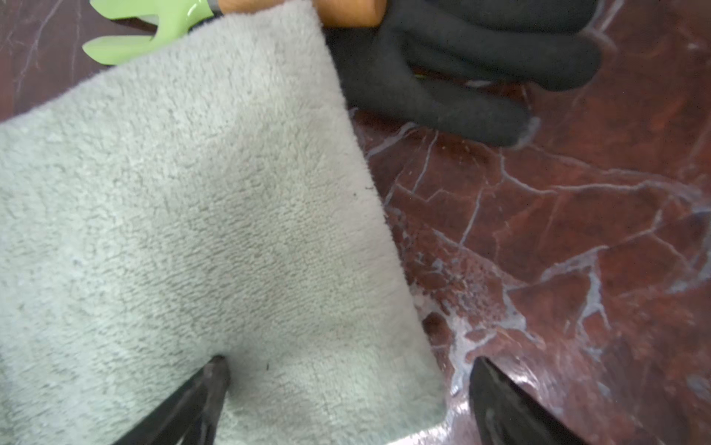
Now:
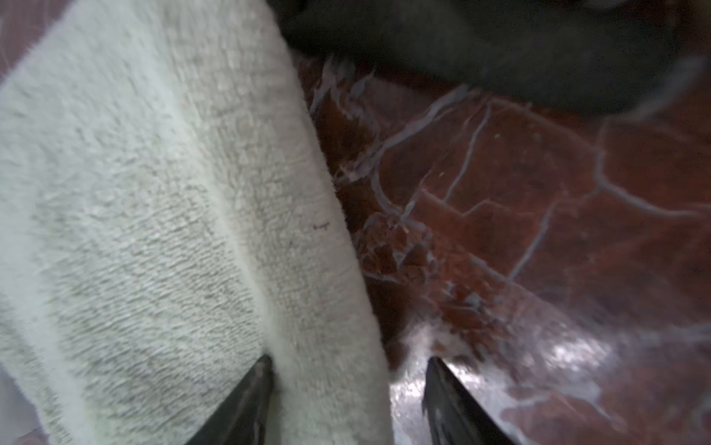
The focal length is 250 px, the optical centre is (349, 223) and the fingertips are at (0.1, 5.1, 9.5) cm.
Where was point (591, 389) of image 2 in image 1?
[520, 319]
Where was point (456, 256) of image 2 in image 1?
[424, 231]
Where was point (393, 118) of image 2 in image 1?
[374, 135]
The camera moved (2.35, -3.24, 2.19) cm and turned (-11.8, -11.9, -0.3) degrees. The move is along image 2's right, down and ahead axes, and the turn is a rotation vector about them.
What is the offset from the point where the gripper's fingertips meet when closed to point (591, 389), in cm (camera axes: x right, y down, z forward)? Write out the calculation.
In image 1: (520, 319)
Lens distortion: small
Without the rotation = (520, 319) rotated by (11.8, 11.9, 0.3) degrees = (595, 276)
Parallax in y = 276 − 389 = -113 px
Pixels from centre = 276 − 223 = 53 px
Depth = (focal length × move down − pixels from centre × move ahead) / parallax = (250 × (-3.24) − 53 × 2.19) / (-113) = (-810 − 116.07) / (-113) = -926.07 / (-113) = 8.2 cm
Right of the camera ≈ 8.0 cm
Down from the camera ≈ 5.1 cm
From the fingertips = (right, down, depth) − fingertips = (8.0, 5.1, 8.2) − (0.1, 5.1, 9.5) = (7.9, 0.0, -1.3) cm
If I closed now, would that point be between the fingertips? no
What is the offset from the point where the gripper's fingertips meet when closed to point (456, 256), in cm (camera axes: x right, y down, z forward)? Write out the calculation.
In image 1: (424, 231)
Lens distortion: small
Without the rotation = (424, 231) rotated by (11.8, 11.9, 0.3) degrees = (487, 178)
Parallax in y = 178 − 256 = -78 px
Pixels from centre = 178 − 223 = -45 px
Depth = (focal length × move down − pixels from centre × move ahead) / parallax = (250 × (-3.24) − (-45) × 2.19) / (-78) = (-810 − (-98.55)) / (-78) = -711.45 / (-78) = 9.1 cm
Right of the camera = (x − centre x) × depth / focal length = (456 − 349) × 9.1 / 250 = 3.9 cm
Down from the camera = (y − centre y) × depth / focal length = (256 − 223) × 9.1 / 250 = 1.2 cm
From the fingertips = (right, down, depth) − fingertips = (3.9, 1.2, 9.1) − (0.1, 5.1, 9.5) = (3.8, -3.9, -0.4) cm
If I closed now, would that point be between the fingertips? no
